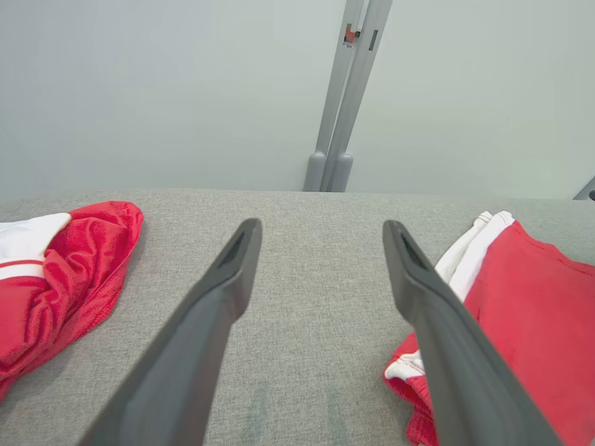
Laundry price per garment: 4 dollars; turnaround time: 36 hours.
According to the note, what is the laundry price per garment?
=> The laundry price is 4 dollars per garment.
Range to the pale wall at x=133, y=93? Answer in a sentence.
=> It's about 53.3 centimeters away.
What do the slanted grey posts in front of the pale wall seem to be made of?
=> Metal, it seems
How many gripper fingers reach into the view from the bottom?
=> Two fingers
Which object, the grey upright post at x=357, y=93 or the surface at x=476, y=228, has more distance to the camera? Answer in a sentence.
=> That would be the grey upright post at x=357, y=93.
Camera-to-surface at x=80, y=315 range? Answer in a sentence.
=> That's 22.2 centimeters.
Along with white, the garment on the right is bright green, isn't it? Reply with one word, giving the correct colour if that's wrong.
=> Red
